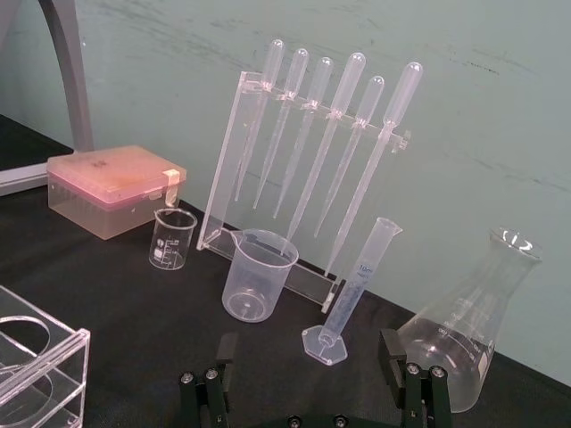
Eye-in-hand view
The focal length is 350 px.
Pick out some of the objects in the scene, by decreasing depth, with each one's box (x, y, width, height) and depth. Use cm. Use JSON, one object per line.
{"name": "clear plastic beaker", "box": [222, 229, 77, 94], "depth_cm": 33.8}
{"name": "plastic transfer pipette", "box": [314, 76, 71, 161], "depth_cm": 33.3}
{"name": "pink plastic box", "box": [47, 145, 139, 95], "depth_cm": 32.3}
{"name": "clear plastic beaker", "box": [149, 208, 48, 62], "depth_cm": 31.6}
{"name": "plastic transfer pipette", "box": [302, 218, 99, 148], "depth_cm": 31.2}
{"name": "plastic transfer pipette", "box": [325, 62, 98, 214], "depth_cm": 29.1}
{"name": "glass erlenmeyer flask", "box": [399, 228, 142, 185], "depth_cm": 26.3}

